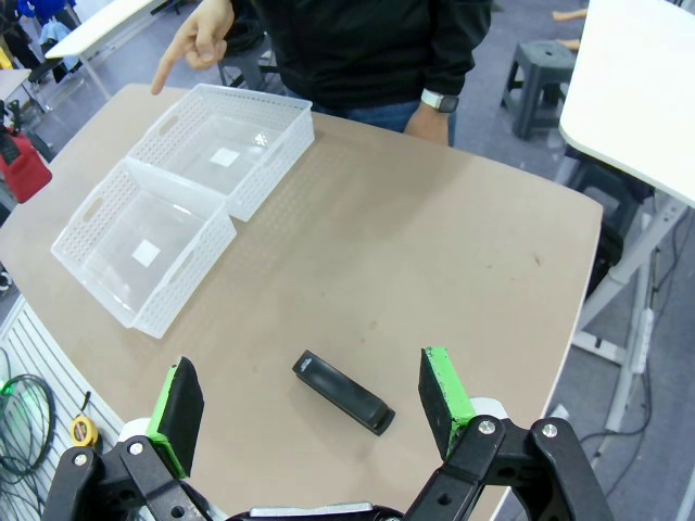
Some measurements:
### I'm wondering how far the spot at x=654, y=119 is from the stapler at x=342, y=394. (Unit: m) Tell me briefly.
The straight-line distance between the stapler at x=342, y=394 and the spot at x=654, y=119 is 0.749 m.

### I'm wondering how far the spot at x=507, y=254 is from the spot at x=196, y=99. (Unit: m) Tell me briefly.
The straight-line distance between the spot at x=196, y=99 and the spot at x=507, y=254 is 0.625 m.

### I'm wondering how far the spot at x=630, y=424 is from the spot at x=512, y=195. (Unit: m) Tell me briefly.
The straight-line distance between the spot at x=512, y=195 and the spot at x=630, y=424 is 1.154 m.

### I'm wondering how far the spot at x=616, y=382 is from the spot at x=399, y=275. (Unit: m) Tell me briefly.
The straight-line distance between the spot at x=399, y=275 and the spot at x=616, y=382 is 1.198 m.

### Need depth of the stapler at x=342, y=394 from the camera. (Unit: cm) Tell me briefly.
Looking through the camera, the stapler at x=342, y=394 is about 38.9 cm away.

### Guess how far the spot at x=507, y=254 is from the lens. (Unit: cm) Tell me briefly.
From the lens, the spot at x=507, y=254 is about 47.6 cm away.

